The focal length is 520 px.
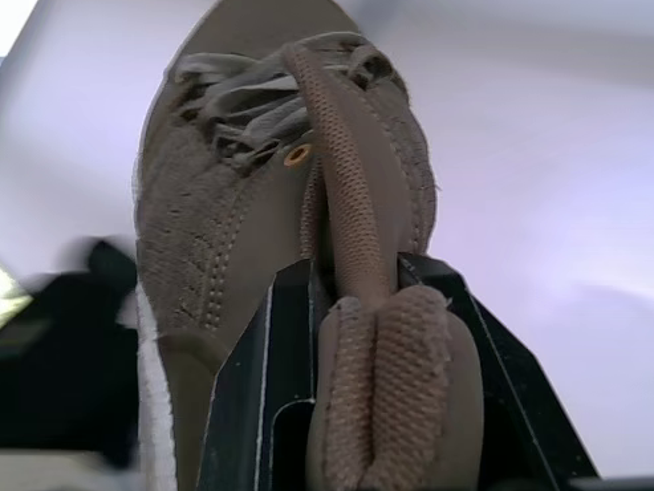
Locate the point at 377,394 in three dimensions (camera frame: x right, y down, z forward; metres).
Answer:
(0.006, 0.018, 0.061)

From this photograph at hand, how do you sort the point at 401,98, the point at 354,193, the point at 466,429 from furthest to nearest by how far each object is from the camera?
the point at 401,98
the point at 354,193
the point at 466,429

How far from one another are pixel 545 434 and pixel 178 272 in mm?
79

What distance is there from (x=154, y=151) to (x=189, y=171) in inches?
0.63

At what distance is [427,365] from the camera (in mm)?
60

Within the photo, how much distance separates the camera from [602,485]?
57mm

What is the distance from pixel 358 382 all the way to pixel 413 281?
24mm

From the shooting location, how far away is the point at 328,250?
92mm

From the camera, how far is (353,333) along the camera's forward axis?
0.217ft

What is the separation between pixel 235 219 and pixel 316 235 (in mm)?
23

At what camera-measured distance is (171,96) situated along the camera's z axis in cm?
14.8

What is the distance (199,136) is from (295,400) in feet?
0.307

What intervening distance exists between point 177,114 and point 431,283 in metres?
0.094

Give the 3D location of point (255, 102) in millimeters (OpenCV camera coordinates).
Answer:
(-19, -38, 141)

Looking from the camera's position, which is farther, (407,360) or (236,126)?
(236,126)

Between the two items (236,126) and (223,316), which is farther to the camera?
(236,126)

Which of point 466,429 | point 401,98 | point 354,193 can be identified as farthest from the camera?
point 401,98

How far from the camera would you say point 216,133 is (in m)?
0.137

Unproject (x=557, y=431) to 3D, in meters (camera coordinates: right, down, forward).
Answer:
(0.027, 0.022, 0.061)

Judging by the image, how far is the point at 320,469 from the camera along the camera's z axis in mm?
58

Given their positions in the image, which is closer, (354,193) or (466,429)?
(466,429)

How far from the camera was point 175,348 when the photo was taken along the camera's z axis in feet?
0.335

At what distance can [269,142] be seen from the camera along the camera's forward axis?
0.423 feet
